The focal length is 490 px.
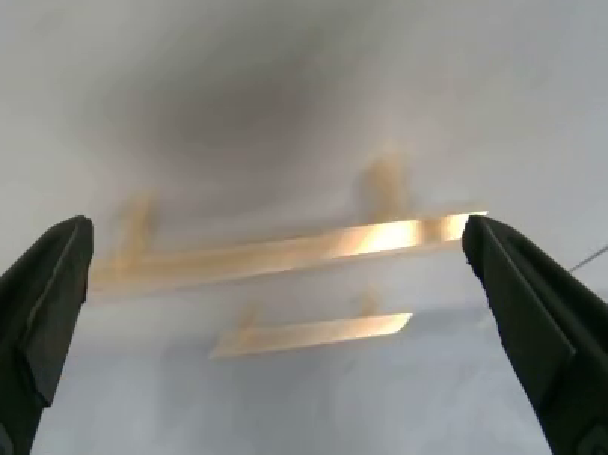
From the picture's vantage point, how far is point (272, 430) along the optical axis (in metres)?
0.561

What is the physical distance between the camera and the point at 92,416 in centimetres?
51.0

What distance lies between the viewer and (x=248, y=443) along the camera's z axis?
1.841ft

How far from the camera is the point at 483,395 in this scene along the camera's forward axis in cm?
56.6

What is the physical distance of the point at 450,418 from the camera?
56.4 cm

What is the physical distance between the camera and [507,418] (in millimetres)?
571

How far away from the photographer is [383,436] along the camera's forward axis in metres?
0.567

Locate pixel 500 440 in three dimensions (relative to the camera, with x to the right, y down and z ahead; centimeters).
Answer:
(21.4, 23.7, 56.2)

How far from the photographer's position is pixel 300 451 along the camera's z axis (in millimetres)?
562

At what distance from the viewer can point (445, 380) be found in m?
0.560
